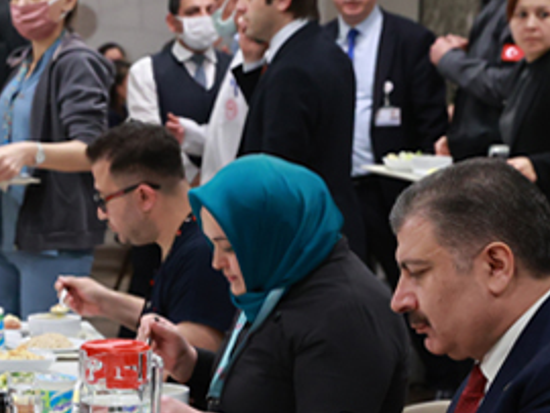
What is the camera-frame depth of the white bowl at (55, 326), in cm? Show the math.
Edges: (26, 324), (81, 326)
Actual span parallel to the image plane ~ 17.1 cm
Span in pixels = sqrt((81 - 26)**2 + (326 - 324)**2) = 55 px
Focal length ~ 1400 px
Distance = focal length * actual span / span in pixels = 1400 * 17.1 / 55 = 435.3 cm
